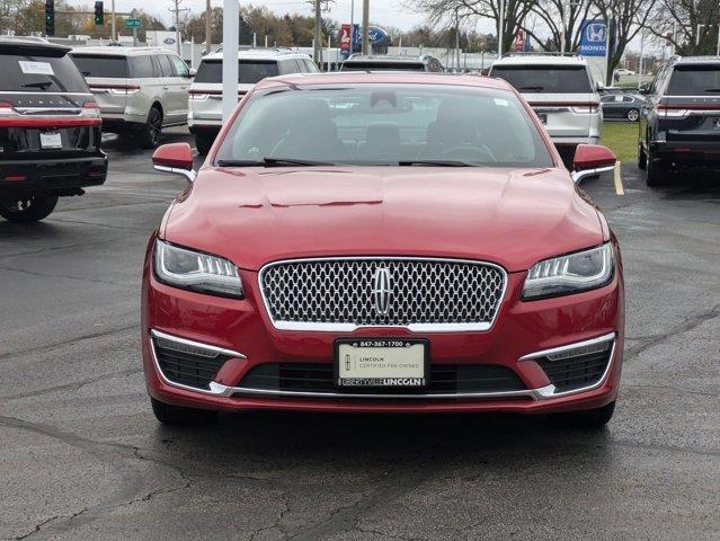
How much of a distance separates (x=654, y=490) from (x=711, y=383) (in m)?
1.83

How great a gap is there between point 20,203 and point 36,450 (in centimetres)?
852

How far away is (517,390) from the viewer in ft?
15.4

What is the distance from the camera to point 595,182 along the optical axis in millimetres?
18859

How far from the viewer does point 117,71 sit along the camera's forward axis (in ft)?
80.7

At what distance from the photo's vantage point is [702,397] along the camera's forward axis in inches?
237

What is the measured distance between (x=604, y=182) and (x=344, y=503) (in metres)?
15.0

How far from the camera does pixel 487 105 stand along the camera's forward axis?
260 inches

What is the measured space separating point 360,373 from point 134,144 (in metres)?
21.6

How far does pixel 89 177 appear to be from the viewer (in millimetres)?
12344

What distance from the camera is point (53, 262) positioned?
10.5m

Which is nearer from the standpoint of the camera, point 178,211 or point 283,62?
point 178,211

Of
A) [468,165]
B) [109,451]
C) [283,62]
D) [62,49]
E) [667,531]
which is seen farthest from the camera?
[283,62]

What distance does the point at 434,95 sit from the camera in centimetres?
663

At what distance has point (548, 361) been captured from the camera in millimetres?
4719

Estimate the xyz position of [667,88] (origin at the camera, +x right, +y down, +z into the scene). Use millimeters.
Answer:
(4134, -2445, 16969)

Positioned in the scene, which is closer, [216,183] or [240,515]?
[240,515]

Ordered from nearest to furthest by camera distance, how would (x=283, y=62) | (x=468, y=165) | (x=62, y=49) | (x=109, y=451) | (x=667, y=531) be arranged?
1. (x=667, y=531)
2. (x=109, y=451)
3. (x=468, y=165)
4. (x=62, y=49)
5. (x=283, y=62)

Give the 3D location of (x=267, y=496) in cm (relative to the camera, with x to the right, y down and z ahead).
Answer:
(-33, 81, 450)

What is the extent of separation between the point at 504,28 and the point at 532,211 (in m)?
62.8

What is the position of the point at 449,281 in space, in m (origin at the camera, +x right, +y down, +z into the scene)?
(0.33, 0.04, 4.63)

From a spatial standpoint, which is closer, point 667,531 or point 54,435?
point 667,531

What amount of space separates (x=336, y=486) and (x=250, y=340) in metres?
0.62
